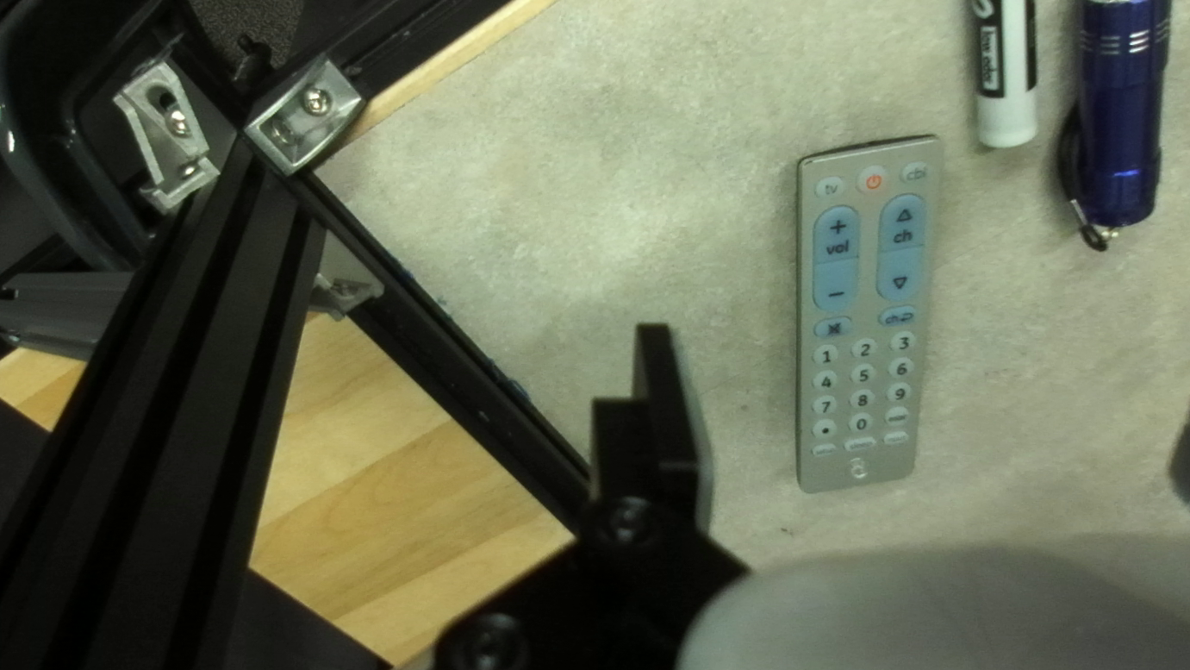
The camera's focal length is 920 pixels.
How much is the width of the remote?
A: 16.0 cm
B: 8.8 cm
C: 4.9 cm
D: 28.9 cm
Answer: C
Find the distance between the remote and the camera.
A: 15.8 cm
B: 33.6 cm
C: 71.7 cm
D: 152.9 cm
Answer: B
